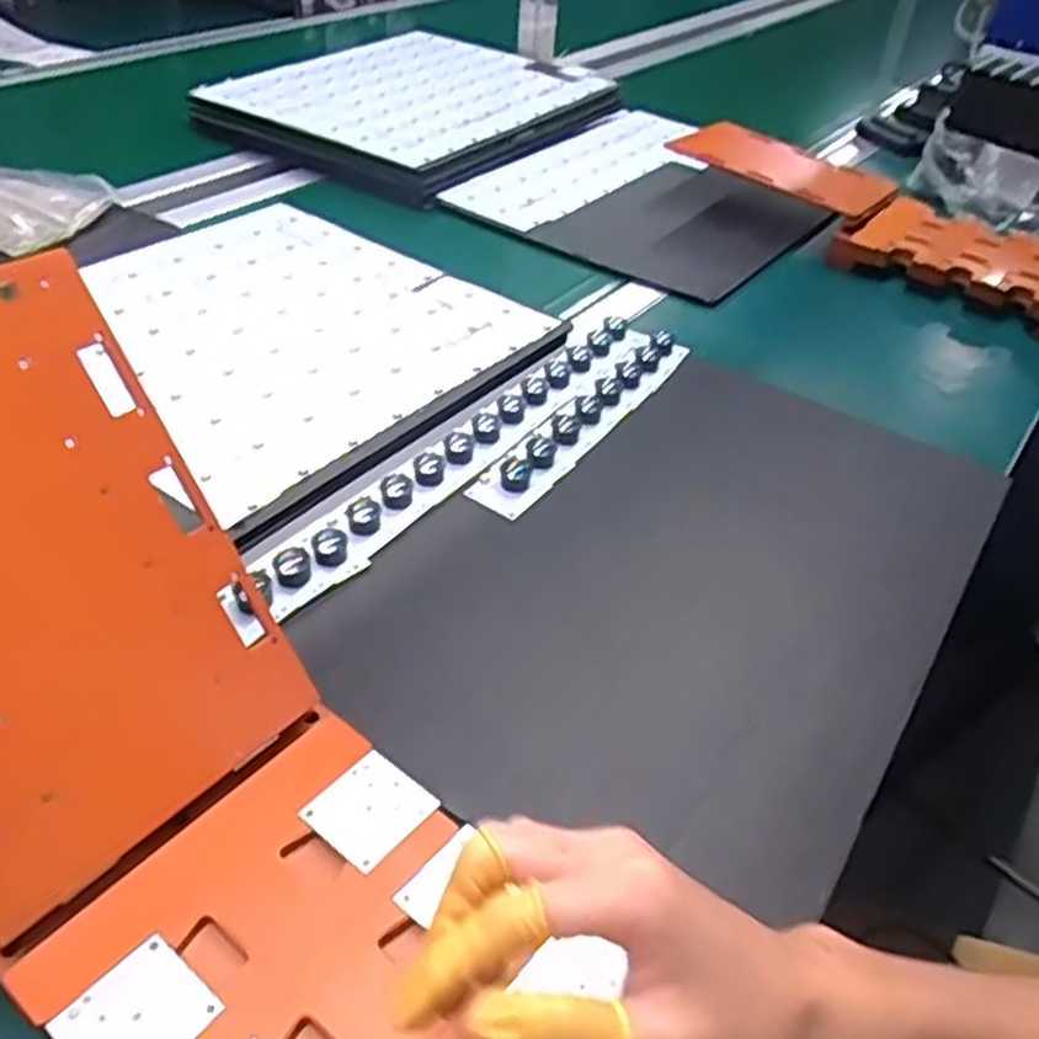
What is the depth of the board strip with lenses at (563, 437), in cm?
71.9
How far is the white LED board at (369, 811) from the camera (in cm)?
42.5
